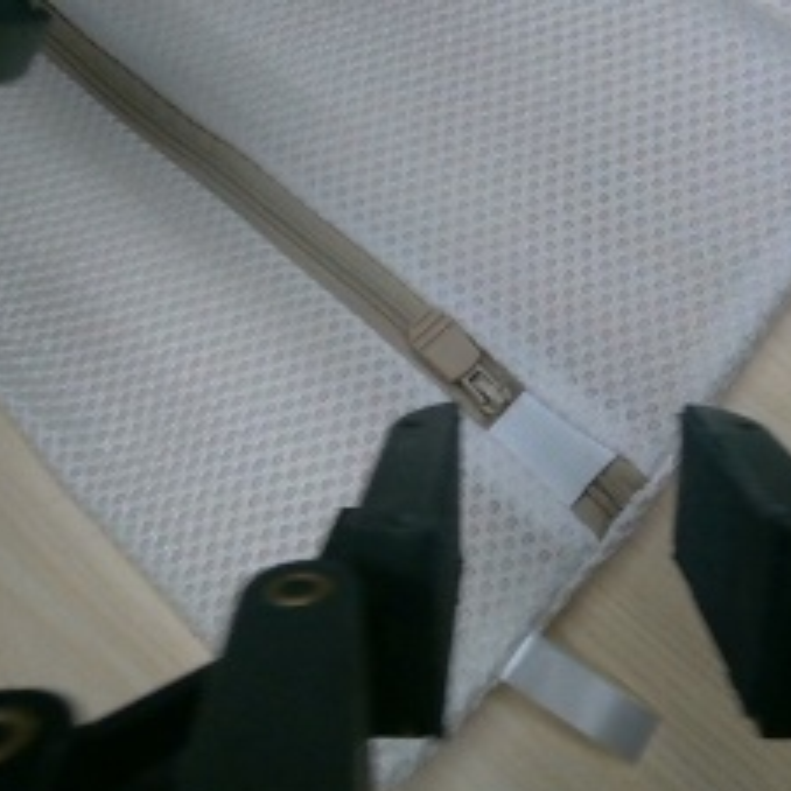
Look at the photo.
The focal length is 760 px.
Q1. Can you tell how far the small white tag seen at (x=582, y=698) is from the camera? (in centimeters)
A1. 15.1 cm

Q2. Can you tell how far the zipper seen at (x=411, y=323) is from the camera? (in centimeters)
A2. 17.6 cm

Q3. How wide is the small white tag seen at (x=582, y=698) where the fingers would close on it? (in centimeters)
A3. 1.1 cm

